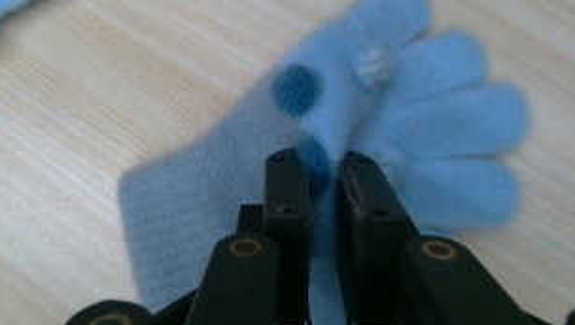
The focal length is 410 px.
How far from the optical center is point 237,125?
0.097 meters

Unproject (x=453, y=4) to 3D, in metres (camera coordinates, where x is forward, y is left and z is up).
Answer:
(0.127, -0.051, 0.049)

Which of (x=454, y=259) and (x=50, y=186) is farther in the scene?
(x=50, y=186)

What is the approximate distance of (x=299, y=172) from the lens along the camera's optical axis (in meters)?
0.083

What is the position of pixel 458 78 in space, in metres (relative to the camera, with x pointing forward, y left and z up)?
(0.096, -0.040, 0.020)

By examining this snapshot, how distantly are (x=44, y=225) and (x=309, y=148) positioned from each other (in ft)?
0.301

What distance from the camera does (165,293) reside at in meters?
0.096

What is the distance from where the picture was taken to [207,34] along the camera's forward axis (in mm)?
129

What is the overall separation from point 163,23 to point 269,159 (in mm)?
71

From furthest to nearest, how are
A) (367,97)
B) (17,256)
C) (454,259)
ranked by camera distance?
(17,256), (367,97), (454,259)

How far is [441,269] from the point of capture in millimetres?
62

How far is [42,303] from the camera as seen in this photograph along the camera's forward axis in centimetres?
12.5

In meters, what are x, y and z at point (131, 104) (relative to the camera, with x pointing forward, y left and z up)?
(0.128, 0.049, 0.018)

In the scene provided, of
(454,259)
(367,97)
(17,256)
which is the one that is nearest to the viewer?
(454,259)

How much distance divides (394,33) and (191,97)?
0.064 metres

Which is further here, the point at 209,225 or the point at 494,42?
the point at 494,42

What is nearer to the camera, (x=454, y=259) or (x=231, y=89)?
(x=454, y=259)

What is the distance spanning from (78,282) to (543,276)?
138 mm

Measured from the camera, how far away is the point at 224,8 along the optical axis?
130 mm

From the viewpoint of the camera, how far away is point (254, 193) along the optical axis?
0.093 metres

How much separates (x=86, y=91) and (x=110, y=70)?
10 millimetres

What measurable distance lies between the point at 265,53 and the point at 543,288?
0.107 m

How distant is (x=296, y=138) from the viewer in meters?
0.090
